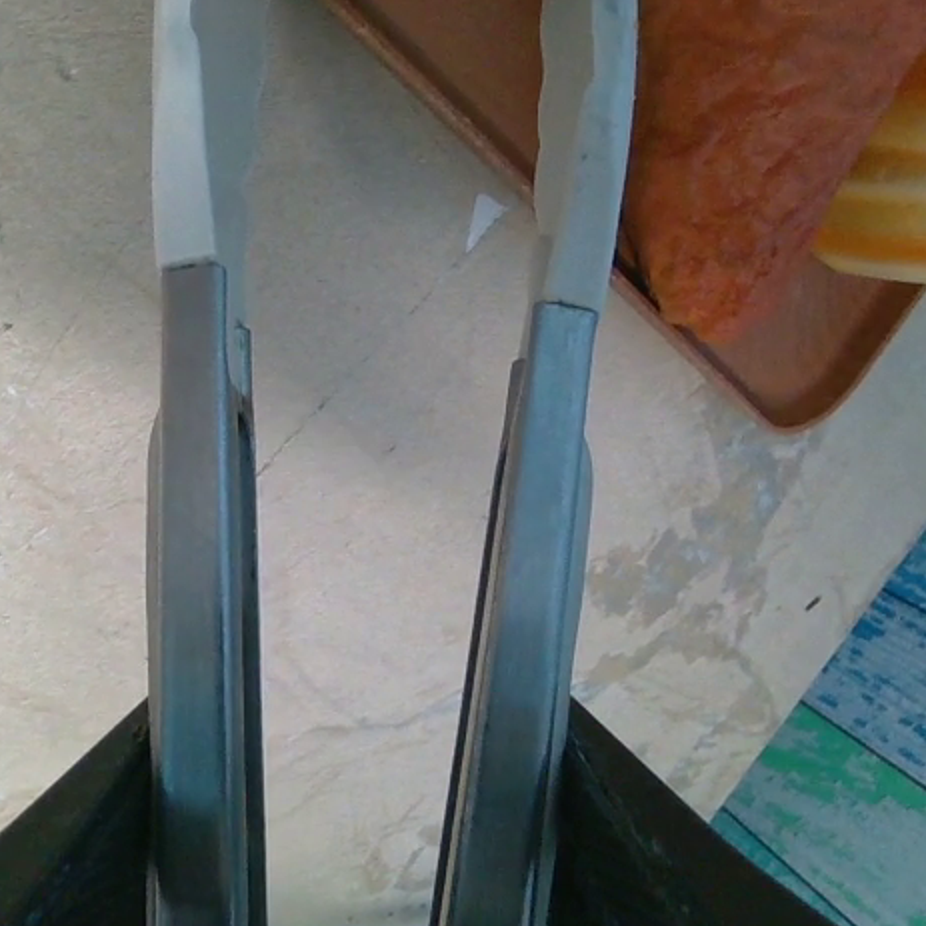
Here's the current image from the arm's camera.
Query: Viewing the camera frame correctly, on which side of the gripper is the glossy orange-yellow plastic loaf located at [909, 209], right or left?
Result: right
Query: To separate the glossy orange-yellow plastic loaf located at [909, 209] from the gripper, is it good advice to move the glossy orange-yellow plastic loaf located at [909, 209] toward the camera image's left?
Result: no
